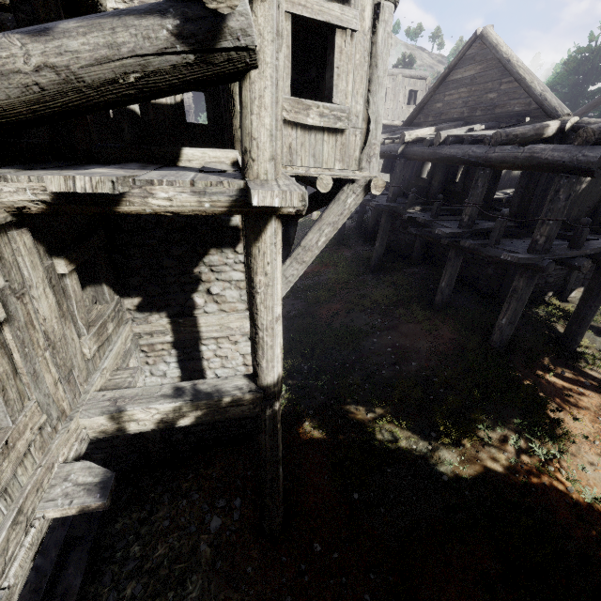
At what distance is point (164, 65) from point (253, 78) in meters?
0.72

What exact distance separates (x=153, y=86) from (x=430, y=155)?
10.5 m

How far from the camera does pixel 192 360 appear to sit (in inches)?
247

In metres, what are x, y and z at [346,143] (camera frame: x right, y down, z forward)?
(0.80, -2.77, 5.30)

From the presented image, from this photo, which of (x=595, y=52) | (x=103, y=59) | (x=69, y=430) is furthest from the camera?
(x=595, y=52)

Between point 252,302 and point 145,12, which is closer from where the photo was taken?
point 145,12

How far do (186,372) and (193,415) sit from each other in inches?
98.9

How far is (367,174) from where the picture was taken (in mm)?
5500

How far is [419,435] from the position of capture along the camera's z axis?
6820 mm

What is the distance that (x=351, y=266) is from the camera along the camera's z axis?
49.9 ft

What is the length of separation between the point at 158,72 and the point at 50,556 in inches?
310

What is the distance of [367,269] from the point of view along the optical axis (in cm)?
1451

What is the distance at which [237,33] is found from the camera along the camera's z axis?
239 centimetres

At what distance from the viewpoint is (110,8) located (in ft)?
17.8

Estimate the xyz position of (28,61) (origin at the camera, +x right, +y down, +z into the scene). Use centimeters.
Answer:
(-197, -174, 218)

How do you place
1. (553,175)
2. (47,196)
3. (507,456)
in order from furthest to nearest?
(553,175)
(507,456)
(47,196)

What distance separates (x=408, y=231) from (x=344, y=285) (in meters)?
3.30

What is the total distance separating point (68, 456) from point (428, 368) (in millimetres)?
7638

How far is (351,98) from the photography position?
196 inches

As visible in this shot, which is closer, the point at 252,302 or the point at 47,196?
the point at 47,196

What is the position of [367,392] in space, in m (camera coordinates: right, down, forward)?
(1.78, 2.46, 7.98)

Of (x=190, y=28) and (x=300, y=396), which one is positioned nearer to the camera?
(x=190, y=28)

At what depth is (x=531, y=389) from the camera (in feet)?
22.7
